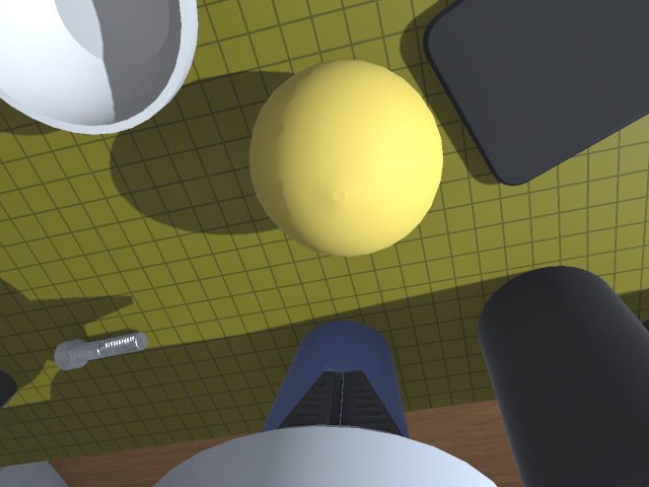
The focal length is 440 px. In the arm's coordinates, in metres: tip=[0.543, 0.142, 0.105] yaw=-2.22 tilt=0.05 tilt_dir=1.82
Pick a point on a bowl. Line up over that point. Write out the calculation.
Bowl: at (76, 56)
Spot straight below the gripper: (356, 249)
Offset right in the picture ≈ -0.106 m
Offset up in the picture ≈ 0.090 m
Picture right, in the arm's axes = (cos(yaw), sin(yaw)) = (cos(-2.22), sin(-2.22)) = (-0.605, -0.797)
Picture up, in the arm's axes = (-sin(yaw), cos(yaw)) = (0.797, -0.605)
Move = offset right * picture right + offset up * picture up = -0.106 * (-0.605, -0.797) + 0.090 * (0.797, -0.605) = (0.136, 0.030) m
Goal = tip + move = (0.543, 0.142) + (0.136, 0.030) = (0.679, 0.172) m
Length of the move = sqrt(0.136^2 + 0.030^2) = 0.139 m
Lined up before moving (within 0.02 m)? 0.139 >= 0.02, so no
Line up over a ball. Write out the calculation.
Ball: at (346, 157)
Spot straight below the gripper: (356, 249)
Offset right in the picture ≈ 0.002 m
Offset up in the picture ≈ 0.065 m
Picture right, in the arm's axes = (cos(yaw), sin(yaw)) = (cos(-2.22), sin(-2.22)) = (-0.605, -0.797)
Picture up, in the arm's axes = (-sin(yaw), cos(yaw)) = (0.797, -0.605)
Move = offset right * picture right + offset up * picture up = 0.002 * (-0.605, -0.797) + 0.065 * (0.797, -0.605) = (0.051, -0.041) m
Goal = tip + move = (0.543, 0.142) + (0.051, -0.041) = (0.594, 0.101) m
Length of the move = sqrt(0.051^2 + (-0.041)^2) = 0.065 m
Lined up before moving (within 0.02 m)? 0.065 >= 0.02, so no
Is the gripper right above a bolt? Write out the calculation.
Bolt: at (96, 349)
Spot straight below the gripper: (356, 249)
Offset right in the picture ≈ -0.140 m
Offset up in the picture ≈ -0.052 m
Picture right, in the arm's axes = (cos(yaw), sin(yaw)) = (cos(-2.22), sin(-2.22)) = (-0.605, -0.797)
Picture up, in the arm's axes = (-sin(yaw), cos(yaw)) = (0.797, -0.605)
Move = offset right * picture right + offset up * picture up = -0.140 * (-0.605, -0.797) + (-0.052) * (0.797, -0.605) = (0.043, 0.143) m
Goal = tip + move = (0.543, 0.142) + (0.043, 0.143) = (0.586, 0.285) m
Length of the move = sqrt(0.043^2 + 0.143^2) = 0.149 m
Lined up (within 0.02 m)? 0.149 >= 0.02, so no
